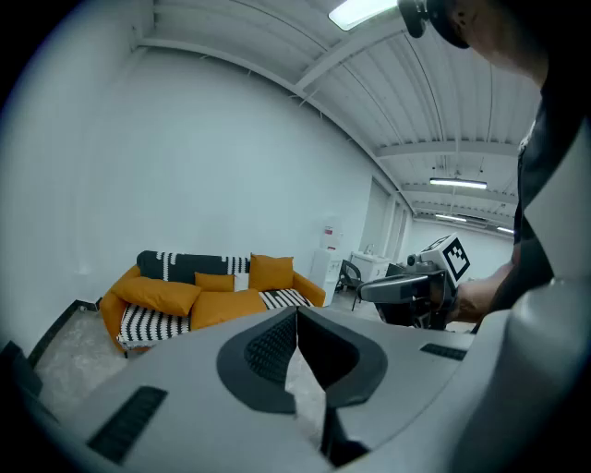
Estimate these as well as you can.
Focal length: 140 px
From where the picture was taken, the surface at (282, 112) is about 1.3 m away.
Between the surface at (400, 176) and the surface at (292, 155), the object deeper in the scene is the surface at (400, 176).
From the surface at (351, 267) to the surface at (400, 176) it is 2.9 m.
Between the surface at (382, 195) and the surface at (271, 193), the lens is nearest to the surface at (271, 193).
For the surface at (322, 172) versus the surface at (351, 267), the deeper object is the surface at (351, 267).
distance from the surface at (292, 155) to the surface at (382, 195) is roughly 3.1 m
